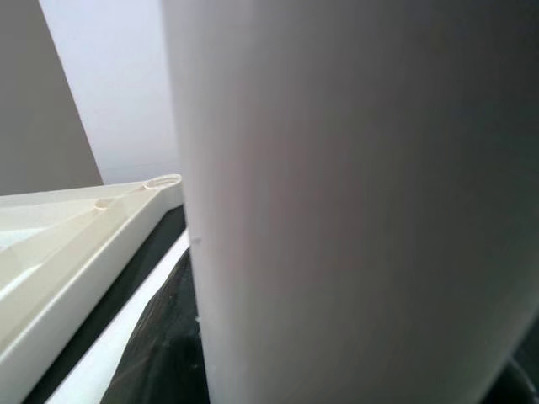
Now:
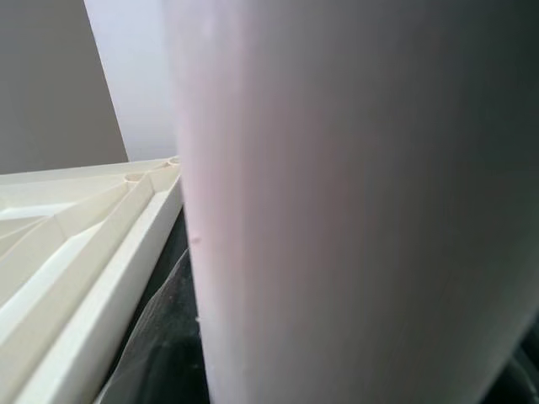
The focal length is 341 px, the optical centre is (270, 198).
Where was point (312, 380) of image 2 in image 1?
out of view
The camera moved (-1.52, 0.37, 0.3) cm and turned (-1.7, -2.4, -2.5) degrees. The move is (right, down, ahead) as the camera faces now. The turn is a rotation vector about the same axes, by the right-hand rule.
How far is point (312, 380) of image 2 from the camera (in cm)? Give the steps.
Match in image 1: out of view, so can't triangulate
Estimated depth ≈ 5.8 cm
